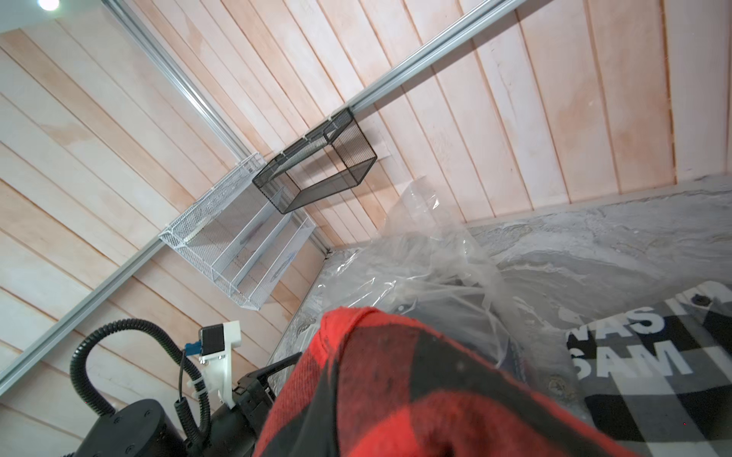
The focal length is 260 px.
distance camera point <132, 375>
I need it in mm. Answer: approximately 620 mm
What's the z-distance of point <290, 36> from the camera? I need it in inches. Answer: approximately 22.3 in
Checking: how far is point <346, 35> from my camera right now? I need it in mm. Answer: approximately 516 mm
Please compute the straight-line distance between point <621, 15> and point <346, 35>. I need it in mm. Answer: approximately 424 mm
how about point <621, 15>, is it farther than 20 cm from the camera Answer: yes
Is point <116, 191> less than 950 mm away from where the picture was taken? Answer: yes
